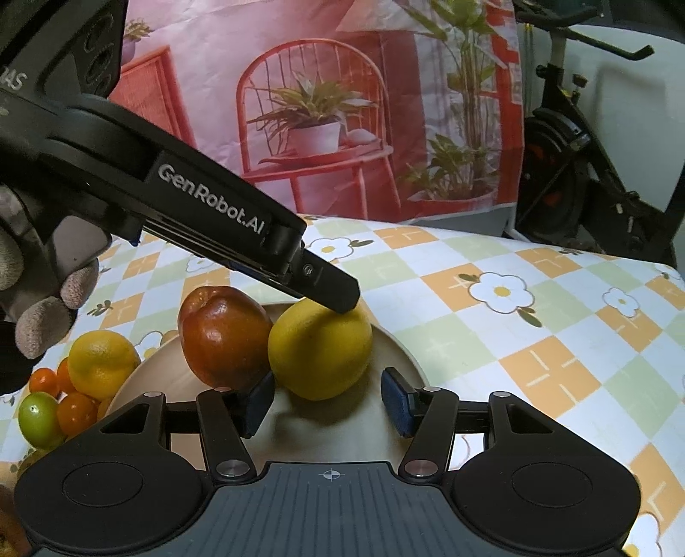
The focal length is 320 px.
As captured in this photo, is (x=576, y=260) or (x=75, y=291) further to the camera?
(x=576, y=260)

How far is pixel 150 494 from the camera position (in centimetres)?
4.4

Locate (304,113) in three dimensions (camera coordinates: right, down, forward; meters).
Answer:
(-0.062, -0.483, 0.731)

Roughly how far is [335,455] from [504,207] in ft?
3.752

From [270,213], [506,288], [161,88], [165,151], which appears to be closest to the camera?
[165,151]

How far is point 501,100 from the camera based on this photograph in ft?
2.499

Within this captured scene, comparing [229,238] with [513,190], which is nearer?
[229,238]

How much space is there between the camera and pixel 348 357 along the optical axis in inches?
5.42

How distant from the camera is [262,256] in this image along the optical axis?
8.8 centimetres

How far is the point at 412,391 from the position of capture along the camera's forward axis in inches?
4.11

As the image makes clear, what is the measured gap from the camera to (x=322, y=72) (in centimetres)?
67.2

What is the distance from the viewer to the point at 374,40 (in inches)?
24.85

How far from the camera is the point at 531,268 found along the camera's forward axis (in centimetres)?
25.1

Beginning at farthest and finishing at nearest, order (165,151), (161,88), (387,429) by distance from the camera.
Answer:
1. (161,88)
2. (387,429)
3. (165,151)

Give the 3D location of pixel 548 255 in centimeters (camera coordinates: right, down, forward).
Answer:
(22.1, -4.4, 26.4)

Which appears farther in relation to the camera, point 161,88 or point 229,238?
point 161,88

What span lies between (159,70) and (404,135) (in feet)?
2.288

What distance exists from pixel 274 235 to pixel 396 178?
894 mm

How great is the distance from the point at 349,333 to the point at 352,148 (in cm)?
80.0

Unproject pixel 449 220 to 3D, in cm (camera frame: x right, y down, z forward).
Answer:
(40.6, -26.5, 99.5)

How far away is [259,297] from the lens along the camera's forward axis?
11.08 inches

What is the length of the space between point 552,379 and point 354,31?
0.873m
